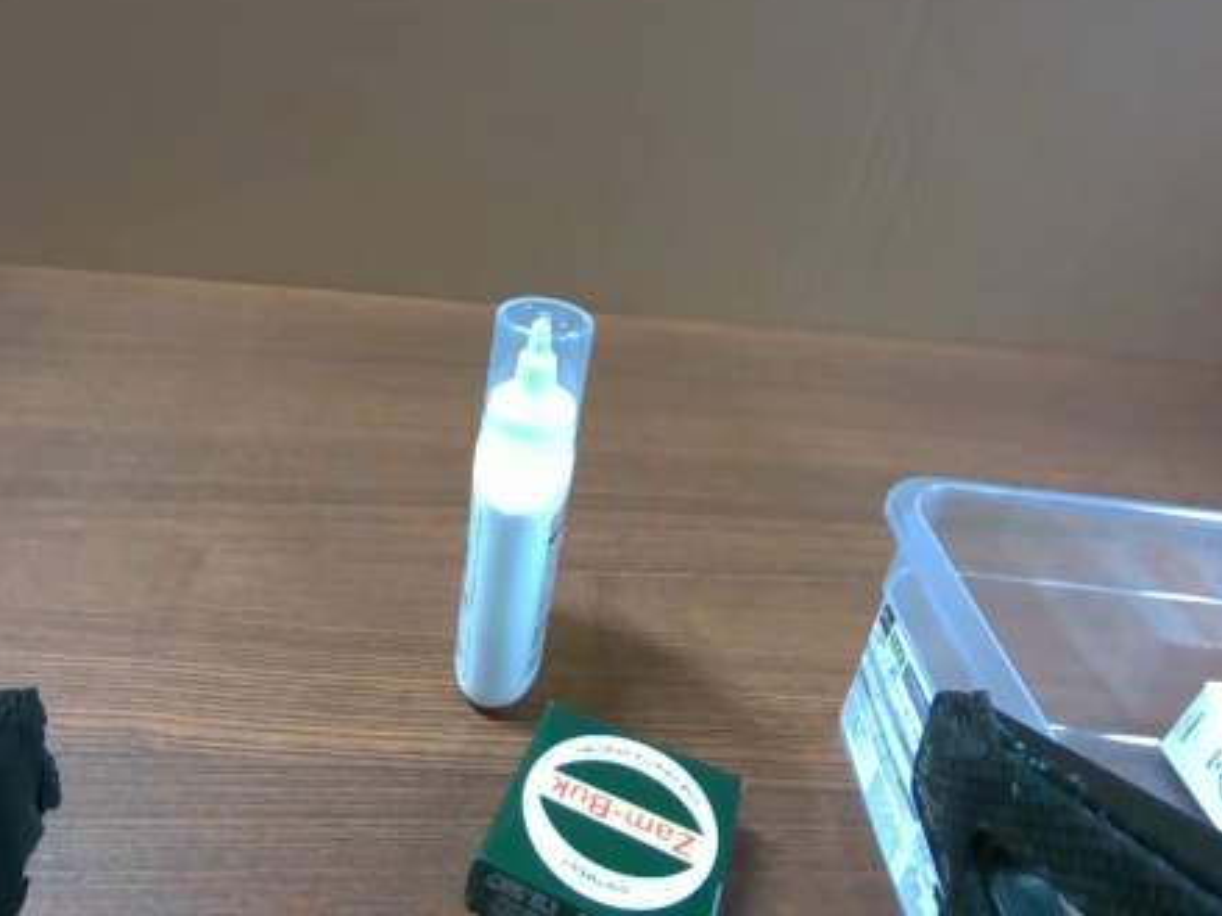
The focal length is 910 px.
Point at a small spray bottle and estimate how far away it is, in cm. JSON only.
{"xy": [538, 357], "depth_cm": 27.1}
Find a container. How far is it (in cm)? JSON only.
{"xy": [1078, 605], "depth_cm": 30.8}
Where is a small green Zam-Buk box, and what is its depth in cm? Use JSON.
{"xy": [613, 828], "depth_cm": 25.4}
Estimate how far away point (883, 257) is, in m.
0.622
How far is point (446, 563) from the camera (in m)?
0.387
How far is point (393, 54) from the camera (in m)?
0.549
